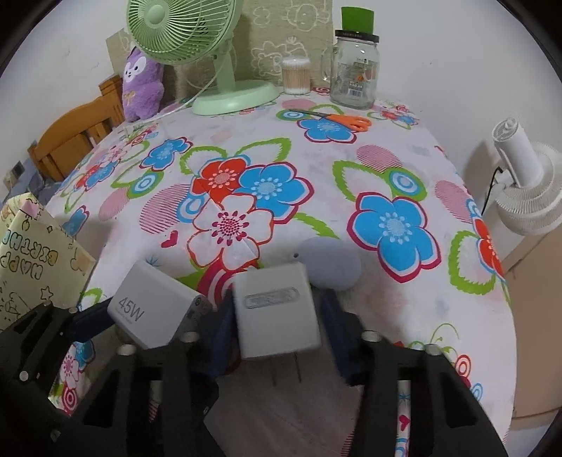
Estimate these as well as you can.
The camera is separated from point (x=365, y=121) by 26.8 centimeters.
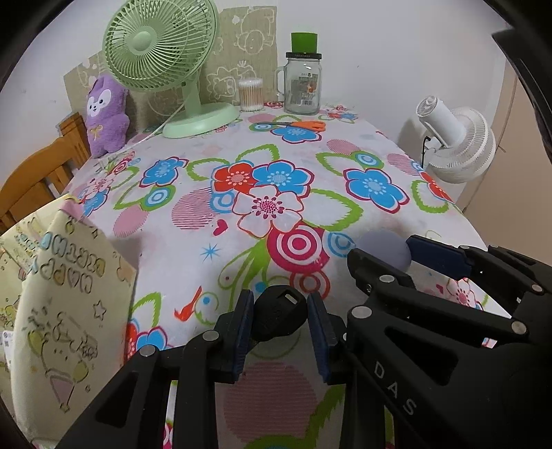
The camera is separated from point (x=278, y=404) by 10.2 centimeters.
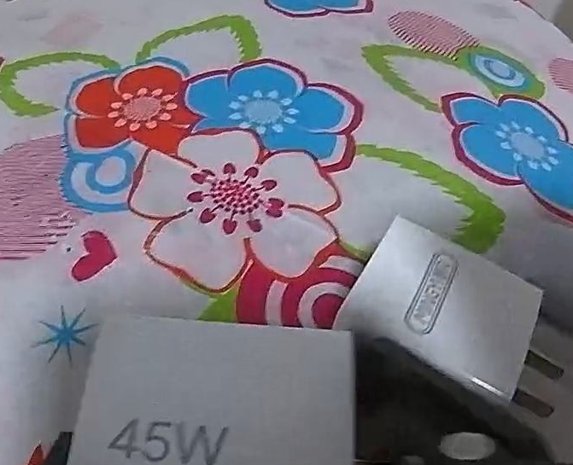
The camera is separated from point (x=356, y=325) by 11.6 centimeters.
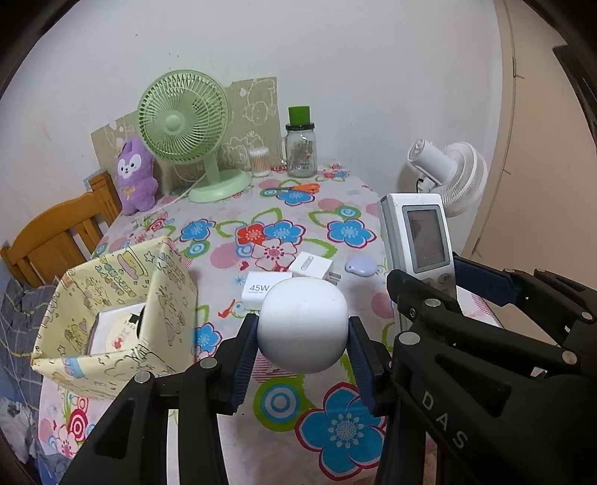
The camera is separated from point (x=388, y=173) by 77.2 centimeters.
